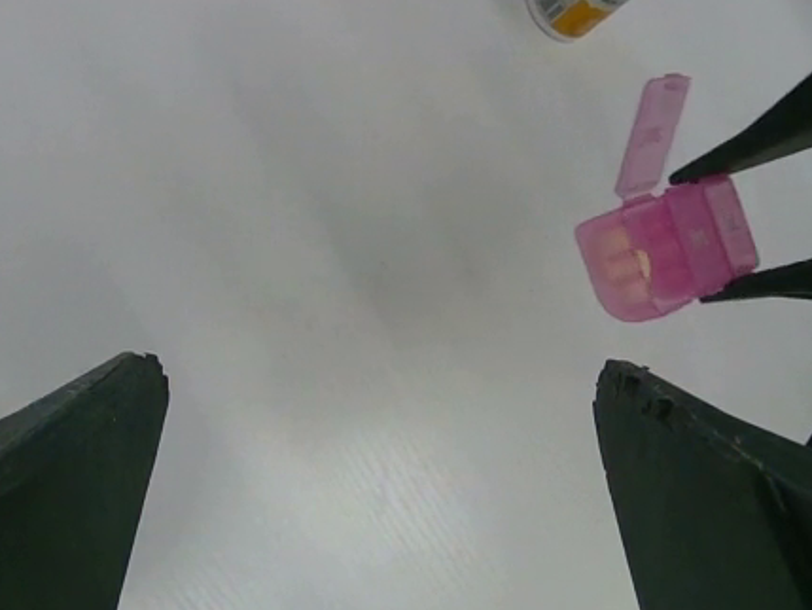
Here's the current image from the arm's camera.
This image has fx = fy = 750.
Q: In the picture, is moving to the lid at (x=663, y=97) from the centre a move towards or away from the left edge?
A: away from
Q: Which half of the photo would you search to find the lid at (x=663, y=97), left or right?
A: right
